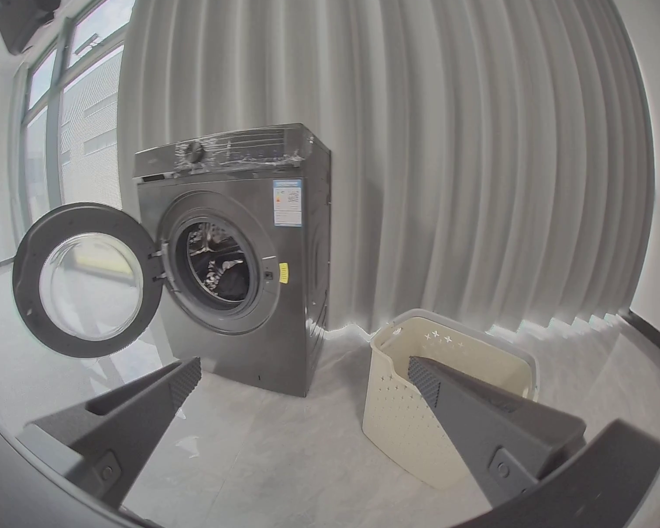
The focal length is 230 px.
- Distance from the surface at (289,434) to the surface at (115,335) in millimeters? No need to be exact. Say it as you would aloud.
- five hundred eighty-eight millimetres
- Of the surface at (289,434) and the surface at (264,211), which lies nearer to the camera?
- the surface at (264,211)
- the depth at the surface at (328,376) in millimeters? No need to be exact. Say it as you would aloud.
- eight hundred forty-one millimetres
